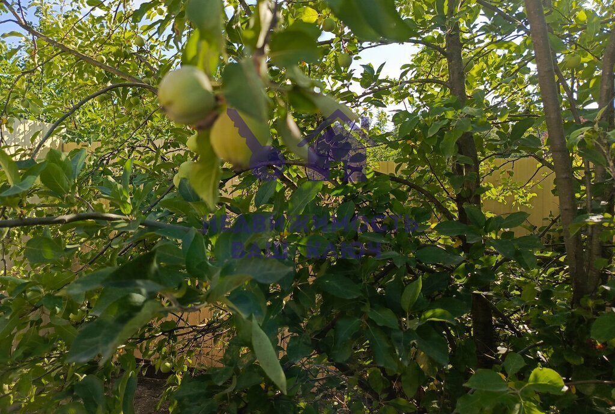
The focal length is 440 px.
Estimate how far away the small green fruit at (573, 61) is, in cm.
134.3
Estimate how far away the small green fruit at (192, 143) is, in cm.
59.9
